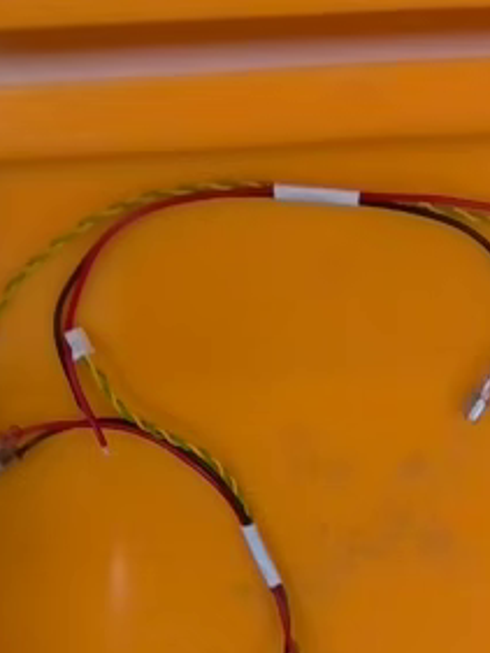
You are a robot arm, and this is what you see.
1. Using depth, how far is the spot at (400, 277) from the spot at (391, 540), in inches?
about 3.5 in
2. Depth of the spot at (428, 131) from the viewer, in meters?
about 0.176 m
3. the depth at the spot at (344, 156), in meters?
about 0.244 m
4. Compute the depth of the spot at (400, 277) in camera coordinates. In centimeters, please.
about 25.6 cm
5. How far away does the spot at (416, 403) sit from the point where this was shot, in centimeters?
about 27.2 cm
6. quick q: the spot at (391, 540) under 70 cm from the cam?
yes
